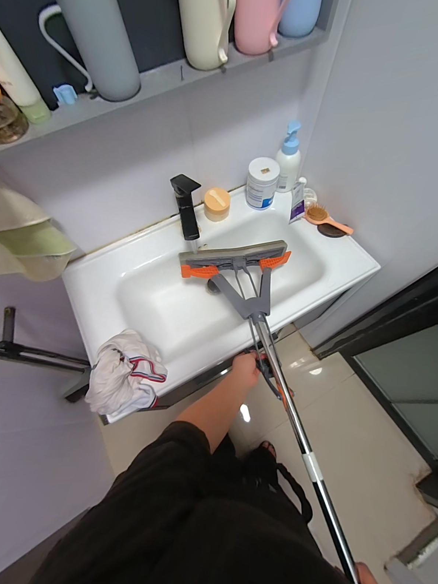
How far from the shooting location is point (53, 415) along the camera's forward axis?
1064mm

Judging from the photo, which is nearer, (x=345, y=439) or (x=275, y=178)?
(x=275, y=178)

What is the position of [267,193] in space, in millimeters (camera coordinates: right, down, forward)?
(150, -300, 720)

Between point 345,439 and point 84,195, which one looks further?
point 345,439

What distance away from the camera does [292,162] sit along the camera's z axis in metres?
0.71

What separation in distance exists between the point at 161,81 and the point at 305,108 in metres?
0.44

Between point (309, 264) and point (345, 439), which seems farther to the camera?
point (345, 439)

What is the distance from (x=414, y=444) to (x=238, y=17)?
170.4cm

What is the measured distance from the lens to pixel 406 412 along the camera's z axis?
1174mm

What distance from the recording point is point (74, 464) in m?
1.12

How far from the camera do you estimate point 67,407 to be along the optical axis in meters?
1.12

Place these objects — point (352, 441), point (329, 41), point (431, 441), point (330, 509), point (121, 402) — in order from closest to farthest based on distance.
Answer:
1. point (330, 509)
2. point (121, 402)
3. point (329, 41)
4. point (431, 441)
5. point (352, 441)

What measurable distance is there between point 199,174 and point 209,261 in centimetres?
26.3

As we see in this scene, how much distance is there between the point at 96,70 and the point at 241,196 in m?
0.48

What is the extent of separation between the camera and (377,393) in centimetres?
120.7

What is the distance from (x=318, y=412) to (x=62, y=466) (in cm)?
138.0

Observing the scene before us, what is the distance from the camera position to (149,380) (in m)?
0.53

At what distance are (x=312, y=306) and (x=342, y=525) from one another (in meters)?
1.28

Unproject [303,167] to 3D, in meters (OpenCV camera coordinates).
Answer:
(0.280, -0.407, 0.772)

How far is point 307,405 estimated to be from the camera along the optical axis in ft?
4.46

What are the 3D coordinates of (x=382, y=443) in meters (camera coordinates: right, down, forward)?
(0.861, 0.803, 1.156)

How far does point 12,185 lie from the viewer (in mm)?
471

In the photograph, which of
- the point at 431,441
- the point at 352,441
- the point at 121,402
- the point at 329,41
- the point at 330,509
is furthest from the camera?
the point at 352,441
